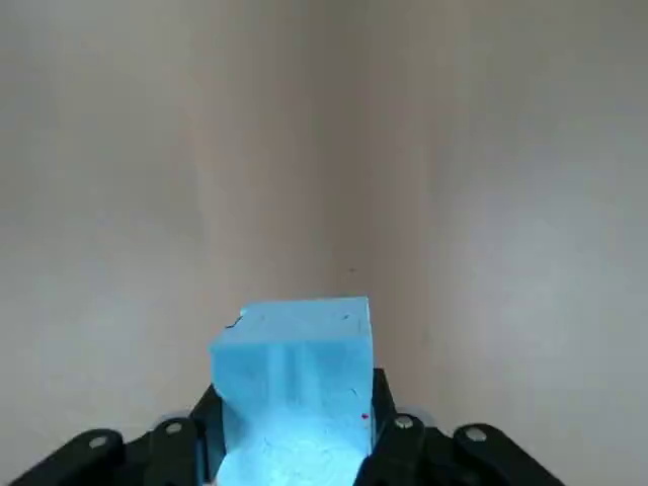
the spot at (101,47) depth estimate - 34.9 centimeters.
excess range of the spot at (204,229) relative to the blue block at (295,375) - 25.0 centimeters.
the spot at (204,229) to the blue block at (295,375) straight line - 27.8 centimeters.
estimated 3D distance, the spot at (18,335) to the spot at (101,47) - 29.0 centimeters.
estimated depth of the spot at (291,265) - 37.8 centimeters.
